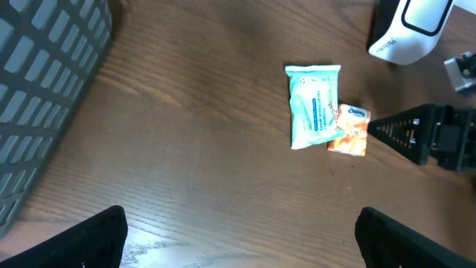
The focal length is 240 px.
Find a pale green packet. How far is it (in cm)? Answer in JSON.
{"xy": [313, 79], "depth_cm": 36.9}
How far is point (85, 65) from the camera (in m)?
0.279
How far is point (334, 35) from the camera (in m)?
0.414
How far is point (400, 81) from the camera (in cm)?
44.0
